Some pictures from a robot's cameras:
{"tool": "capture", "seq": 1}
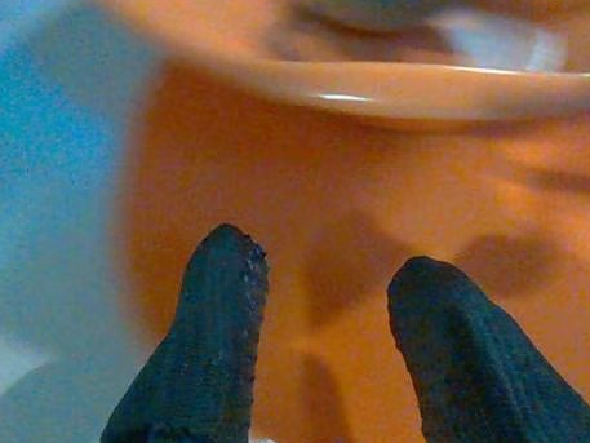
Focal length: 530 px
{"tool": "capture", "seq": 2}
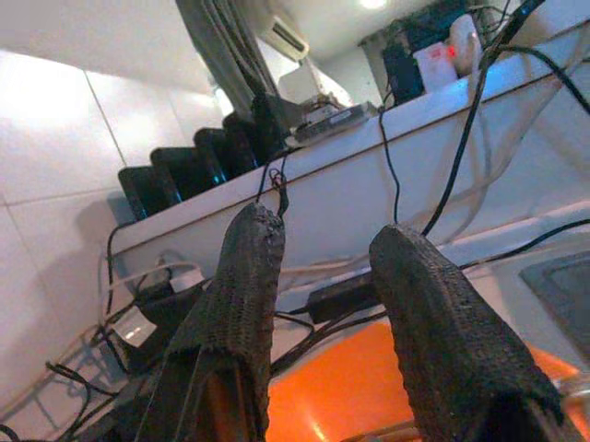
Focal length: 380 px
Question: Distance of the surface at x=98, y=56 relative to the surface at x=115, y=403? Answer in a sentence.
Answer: Measured in 3D, the distance from the surface at x=115, y=403 to the surface at x=98, y=56 is 80.4 cm.

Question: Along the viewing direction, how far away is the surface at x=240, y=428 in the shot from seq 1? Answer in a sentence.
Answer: Measured from the camera, the surface at x=240, y=428 in the shot from seq 1 is 6.6 cm away.

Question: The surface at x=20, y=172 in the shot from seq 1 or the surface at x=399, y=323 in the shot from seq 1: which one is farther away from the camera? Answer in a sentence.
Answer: Depth comparison of the surface at x=20, y=172 in the shot from seq 1 and the surface at x=399, y=323 in the shot from seq 1: the farther is the surface at x=20, y=172 in the shot from seq 1.

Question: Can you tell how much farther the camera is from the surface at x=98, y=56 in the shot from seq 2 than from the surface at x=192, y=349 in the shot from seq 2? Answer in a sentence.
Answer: Along the optical axis, the surface at x=98, y=56 in the shot from seq 2 is offset behind the surface at x=192, y=349 in the shot from seq 2 by 79.8 cm.

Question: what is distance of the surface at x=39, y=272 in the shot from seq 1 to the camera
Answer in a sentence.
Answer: The image puts the surface at x=39, y=272 in the shot from seq 1 at a depth of 15.6 cm.

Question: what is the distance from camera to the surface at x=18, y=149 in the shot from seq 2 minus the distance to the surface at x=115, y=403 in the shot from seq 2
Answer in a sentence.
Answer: The depth of the surface at x=18, y=149 in the shot from seq 2 minus the depth of the surface at x=115, y=403 in the shot from seq 2 comes out to 26.5 cm.

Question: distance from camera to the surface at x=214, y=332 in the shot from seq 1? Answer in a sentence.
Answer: In camera coordinates, the surface at x=214, y=332 in the shot from seq 1 has a depth of 6.9 cm.

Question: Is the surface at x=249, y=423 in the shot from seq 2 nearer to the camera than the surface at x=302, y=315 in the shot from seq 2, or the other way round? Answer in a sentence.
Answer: Comparing the surface at x=302, y=315 in the shot from seq 2 with the surface at x=249, y=423 in the shot from seq 2, the nearer to the camera is the surface at x=249, y=423 in the shot from seq 2.

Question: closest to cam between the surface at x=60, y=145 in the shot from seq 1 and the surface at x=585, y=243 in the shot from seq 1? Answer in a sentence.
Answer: Of the surface at x=60, y=145 in the shot from seq 1 and the surface at x=585, y=243 in the shot from seq 1, the camera is closer to the surface at x=585, y=243 in the shot from seq 1.

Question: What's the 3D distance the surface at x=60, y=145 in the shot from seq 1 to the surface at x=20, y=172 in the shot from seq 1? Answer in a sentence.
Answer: The surface at x=20, y=172 in the shot from seq 1 lies at a distance from the surface at x=60, y=145 in the shot from seq 1 of about 1.6 cm.

